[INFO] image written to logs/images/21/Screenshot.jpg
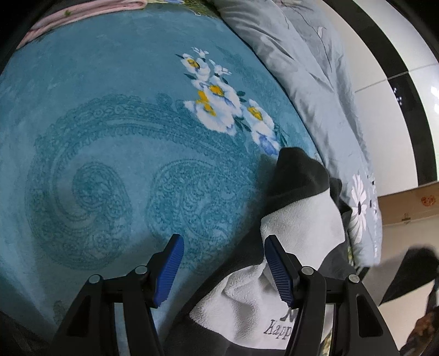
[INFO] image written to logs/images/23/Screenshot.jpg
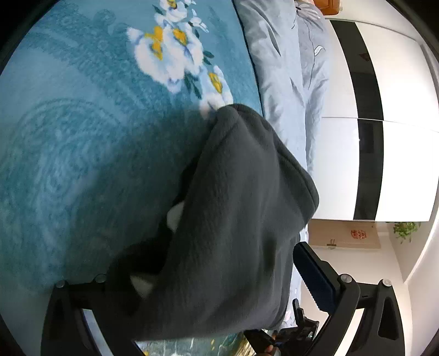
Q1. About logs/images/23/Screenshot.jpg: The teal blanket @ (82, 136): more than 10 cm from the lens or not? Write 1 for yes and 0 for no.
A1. 0

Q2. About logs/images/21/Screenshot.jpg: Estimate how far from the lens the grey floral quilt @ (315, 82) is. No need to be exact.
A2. 40 cm.

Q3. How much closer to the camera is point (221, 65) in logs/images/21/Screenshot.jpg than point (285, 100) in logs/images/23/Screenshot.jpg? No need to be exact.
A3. 8 cm.

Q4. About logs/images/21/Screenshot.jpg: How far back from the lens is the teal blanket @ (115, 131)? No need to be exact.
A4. 14 cm.

